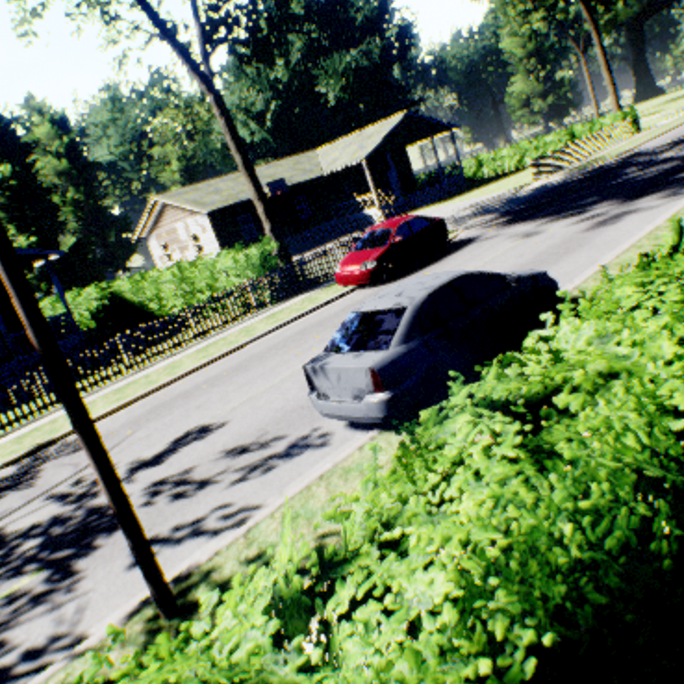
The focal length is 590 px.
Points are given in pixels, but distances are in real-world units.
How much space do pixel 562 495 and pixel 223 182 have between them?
1703 inches

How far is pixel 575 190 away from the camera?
987 inches

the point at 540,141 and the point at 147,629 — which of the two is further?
the point at 540,141

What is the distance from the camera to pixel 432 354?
8.20 metres

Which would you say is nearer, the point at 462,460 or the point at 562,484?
the point at 562,484

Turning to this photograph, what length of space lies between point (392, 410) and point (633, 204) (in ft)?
46.4

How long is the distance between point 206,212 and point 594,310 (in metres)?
34.9

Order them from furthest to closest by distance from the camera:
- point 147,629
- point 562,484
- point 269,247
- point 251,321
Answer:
point 269,247 → point 251,321 → point 147,629 → point 562,484

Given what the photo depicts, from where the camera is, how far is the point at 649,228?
555 inches

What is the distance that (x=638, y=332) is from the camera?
13.1 ft

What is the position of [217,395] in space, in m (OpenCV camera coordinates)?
(-2.73, 1.16, 13.09)

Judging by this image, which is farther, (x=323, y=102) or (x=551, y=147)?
(x=323, y=102)

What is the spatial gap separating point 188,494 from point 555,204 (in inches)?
761

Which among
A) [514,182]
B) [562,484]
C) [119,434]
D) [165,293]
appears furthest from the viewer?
[514,182]

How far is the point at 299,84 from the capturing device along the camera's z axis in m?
59.1

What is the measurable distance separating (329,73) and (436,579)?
2294 inches

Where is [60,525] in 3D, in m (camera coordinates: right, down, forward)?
(-4.29, 2.78, 9.13)

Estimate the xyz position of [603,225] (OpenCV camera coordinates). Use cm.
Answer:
(740, -333, 1670)

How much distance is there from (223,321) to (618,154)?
24.2 metres

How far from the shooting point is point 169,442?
36.6 ft

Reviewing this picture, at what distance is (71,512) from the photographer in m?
9.47

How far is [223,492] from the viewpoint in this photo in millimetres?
8367

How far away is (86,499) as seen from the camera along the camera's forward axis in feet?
32.1
